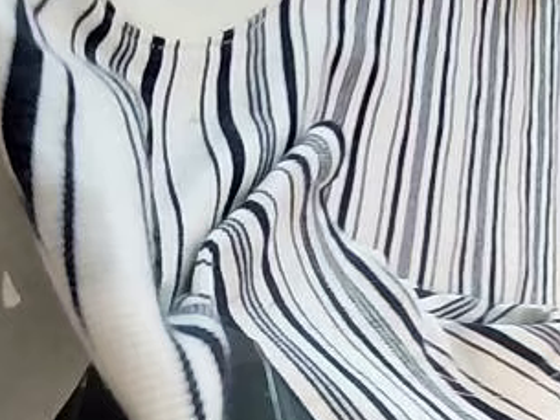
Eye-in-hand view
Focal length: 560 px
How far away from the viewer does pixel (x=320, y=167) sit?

156mm.

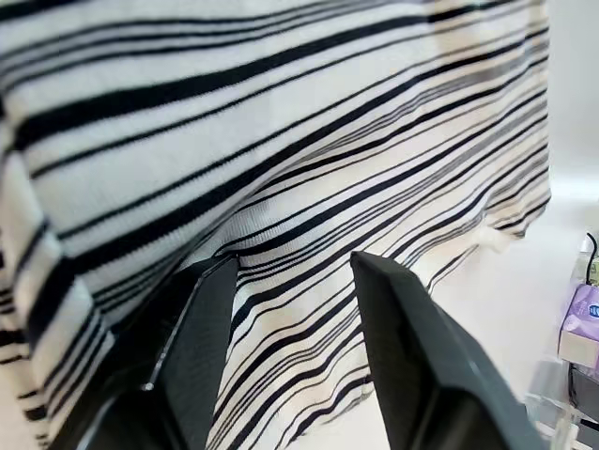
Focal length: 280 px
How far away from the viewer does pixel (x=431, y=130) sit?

142mm.

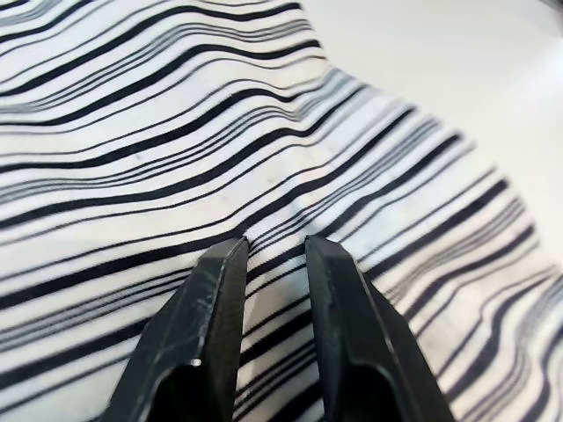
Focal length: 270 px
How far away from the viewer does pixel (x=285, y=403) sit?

83mm.

